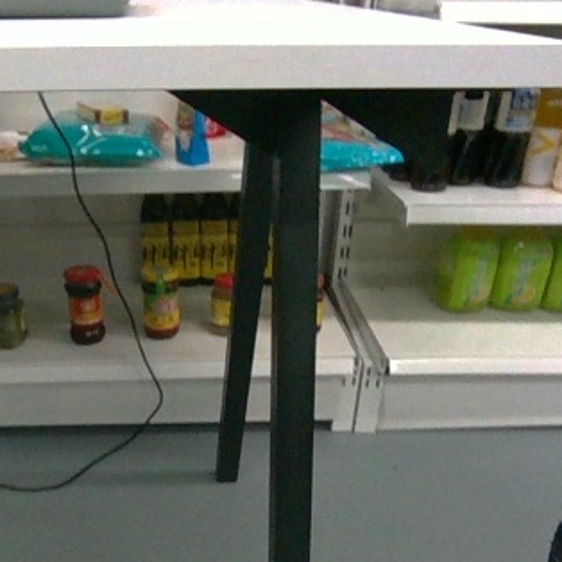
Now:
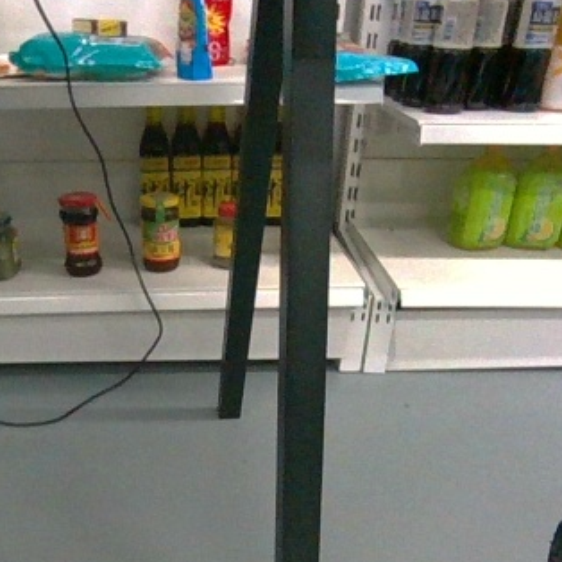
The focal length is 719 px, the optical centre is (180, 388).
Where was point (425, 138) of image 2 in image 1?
[410, 219]
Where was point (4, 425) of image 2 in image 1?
[13, 489]
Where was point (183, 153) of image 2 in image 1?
[182, 218]
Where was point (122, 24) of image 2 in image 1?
[124, 112]
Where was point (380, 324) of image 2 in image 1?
[370, 388]
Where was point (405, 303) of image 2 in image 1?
[393, 370]
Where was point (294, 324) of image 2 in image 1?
[282, 450]
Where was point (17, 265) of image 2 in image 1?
[24, 333]
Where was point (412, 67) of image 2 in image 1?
[398, 157]
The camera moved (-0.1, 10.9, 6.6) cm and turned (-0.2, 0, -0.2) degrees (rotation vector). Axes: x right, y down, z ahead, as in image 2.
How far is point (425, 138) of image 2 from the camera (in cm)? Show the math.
Match in image 1: (410, 219)
Lens distortion: small
Without the rotation = (410, 219) rotated by (0.2, 0, 0.2) degrees = (411, 217)
Parallax in y = 217 - 138 = 79 px
Pixels from centre = 217 - 388 = -171 px
Depth = (focal length · move down - pixels from centre · move ahead) / parallax = (719 · 10.9 - (-171) · 6.6) / 79 = (7837.1 - (-1128.6)) / 79 = 8965.7 / 79 = 113.5 cm
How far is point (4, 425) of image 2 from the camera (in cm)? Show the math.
Match in image 1: (13, 489)
Lens distortion: small
Without the rotation = (13, 489) rotated by (0.2, 0, 0.2) degrees = (13, 486)
Parallax in y = 486 - 425 = 61 px
Pixels from centre = 486 - 388 = 98 px
Depth = (focal length · move down - pixels from centre · move ahead) / parallax = (719 · 10.9 - 98 · 6.6) / 61 = (7837.1 - 646.8) / 61 = 7190.3 / 61 = 117.9 cm
